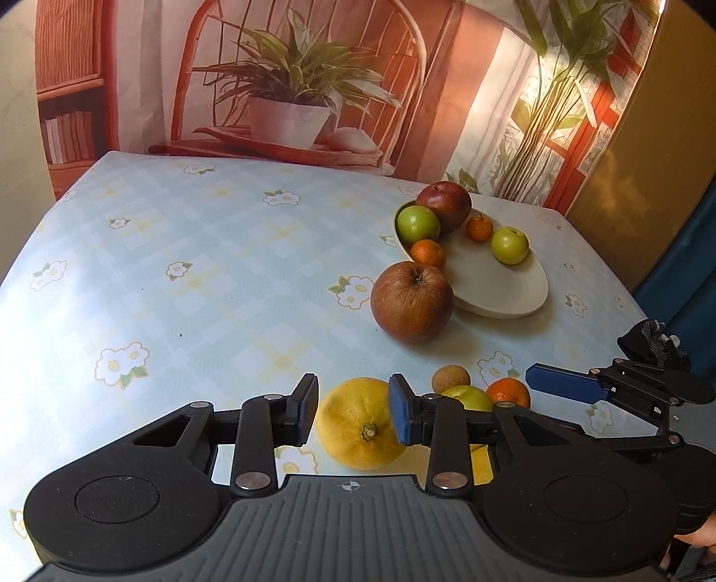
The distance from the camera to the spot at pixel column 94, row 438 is 0.156 m.
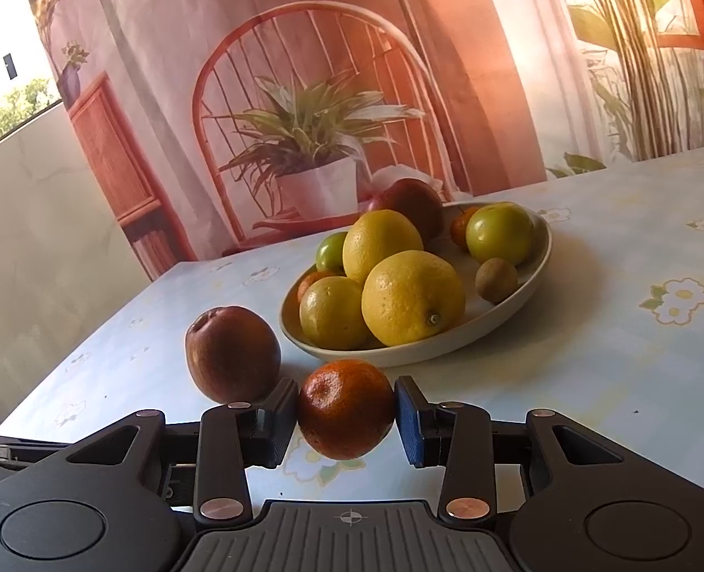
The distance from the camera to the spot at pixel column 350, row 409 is 0.118 m.
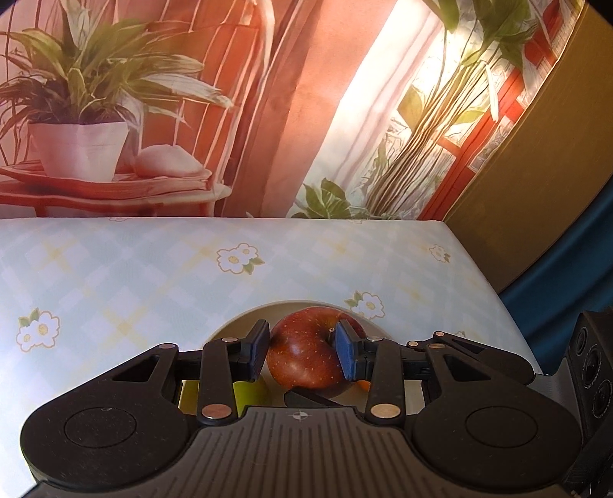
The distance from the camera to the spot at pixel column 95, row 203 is 0.308 m.
